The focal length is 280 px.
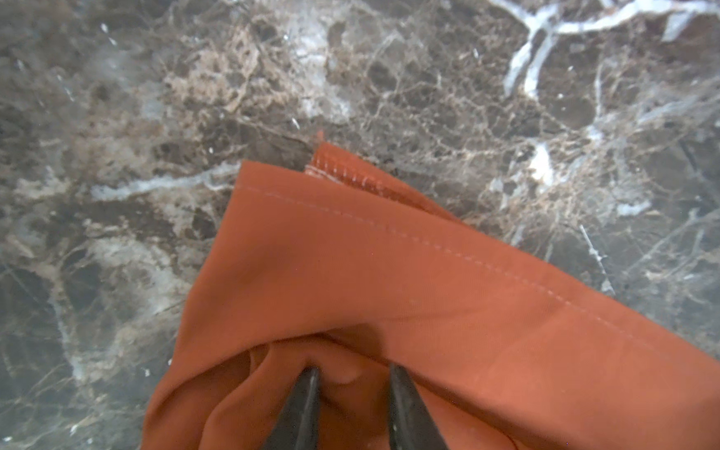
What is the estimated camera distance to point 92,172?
0.09 m

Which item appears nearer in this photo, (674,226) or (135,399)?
(135,399)

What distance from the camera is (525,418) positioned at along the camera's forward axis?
0.11m

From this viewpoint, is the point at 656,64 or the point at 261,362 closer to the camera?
the point at 261,362

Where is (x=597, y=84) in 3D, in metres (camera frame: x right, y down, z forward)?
(0.093, -0.051, 0.111)

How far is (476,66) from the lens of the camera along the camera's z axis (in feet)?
0.34

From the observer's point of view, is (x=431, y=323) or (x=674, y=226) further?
(x=674, y=226)

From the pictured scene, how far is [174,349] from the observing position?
96mm

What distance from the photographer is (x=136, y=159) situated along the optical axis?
0.09 metres

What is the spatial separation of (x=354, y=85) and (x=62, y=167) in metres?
0.10

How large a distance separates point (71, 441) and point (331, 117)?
0.14 metres

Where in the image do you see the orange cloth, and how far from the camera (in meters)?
(389,280), 0.094 meters

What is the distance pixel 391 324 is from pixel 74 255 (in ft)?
0.35

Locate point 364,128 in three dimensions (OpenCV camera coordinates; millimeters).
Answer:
(2, -32, 99)

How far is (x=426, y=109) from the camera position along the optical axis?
101 mm

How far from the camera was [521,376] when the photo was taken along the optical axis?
0.365 feet

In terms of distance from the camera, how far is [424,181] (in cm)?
10.4
